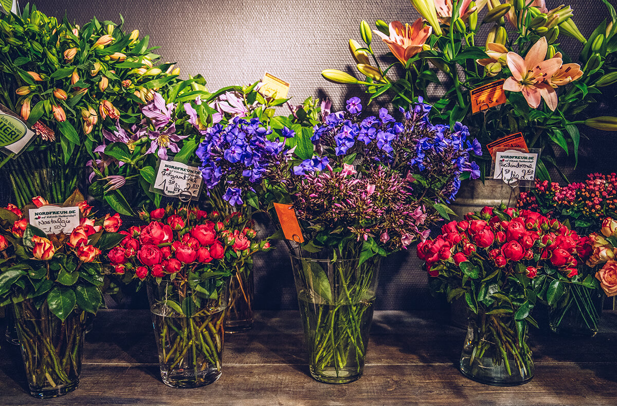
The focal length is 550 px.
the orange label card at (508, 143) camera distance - 4.6 ft
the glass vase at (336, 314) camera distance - 4.0 ft
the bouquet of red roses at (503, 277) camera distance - 4.0 ft
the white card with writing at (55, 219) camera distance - 4.0 ft
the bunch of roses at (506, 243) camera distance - 3.8 ft
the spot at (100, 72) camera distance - 4.4 ft
